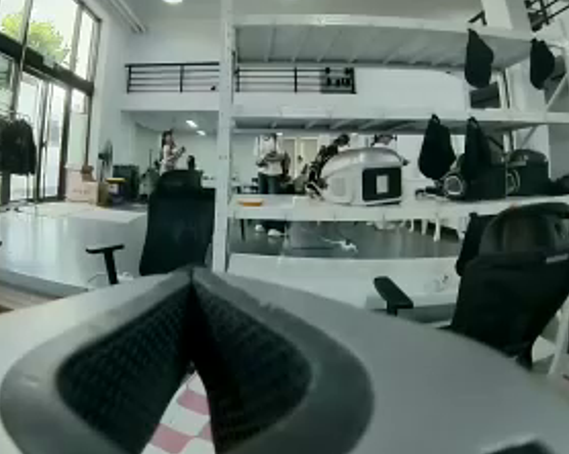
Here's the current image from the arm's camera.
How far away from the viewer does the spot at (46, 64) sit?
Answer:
Roughly 3625 mm.
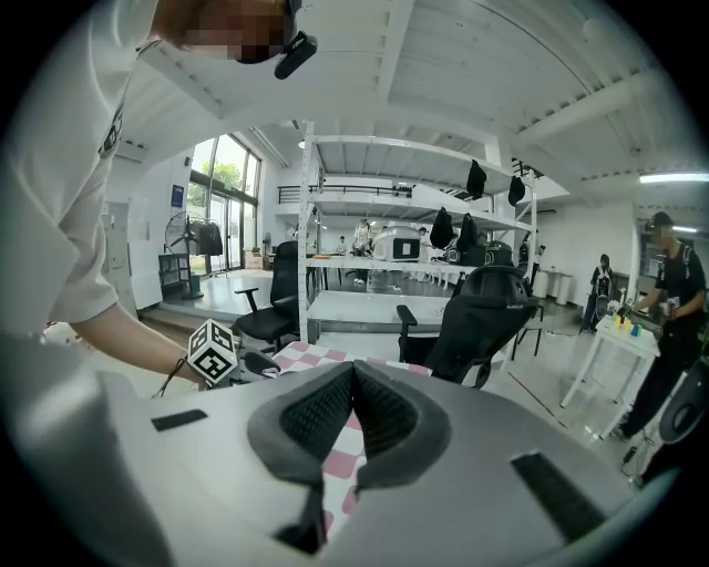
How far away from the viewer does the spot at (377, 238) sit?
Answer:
Roughly 1251 mm.
